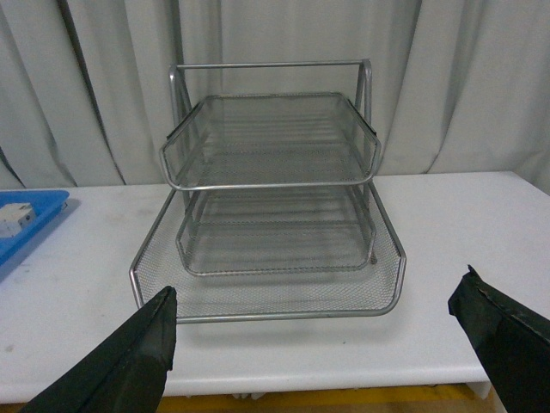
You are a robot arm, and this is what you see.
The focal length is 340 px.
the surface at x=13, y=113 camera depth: 25.3 inches
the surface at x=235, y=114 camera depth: 26.4 inches
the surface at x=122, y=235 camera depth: 23.3 inches
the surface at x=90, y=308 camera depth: 17.7 inches
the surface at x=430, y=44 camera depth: 24.0 inches
